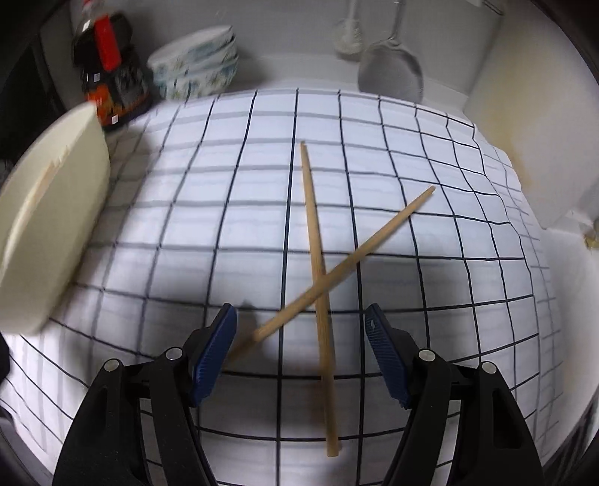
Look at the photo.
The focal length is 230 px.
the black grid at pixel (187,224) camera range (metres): 0.156
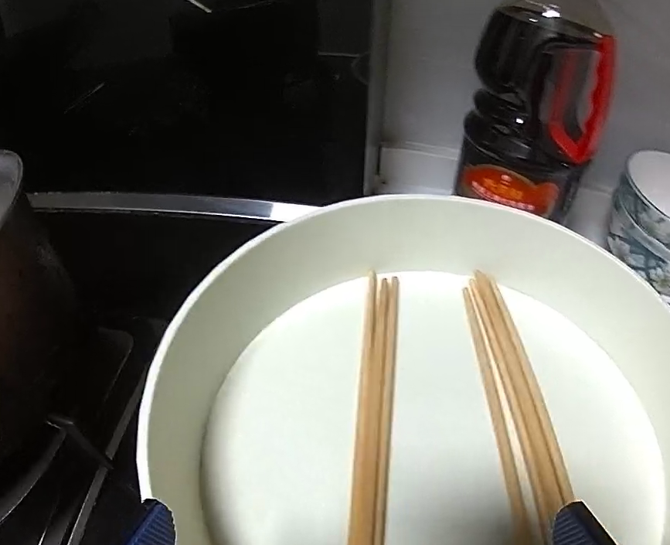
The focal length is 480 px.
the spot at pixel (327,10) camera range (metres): 0.295
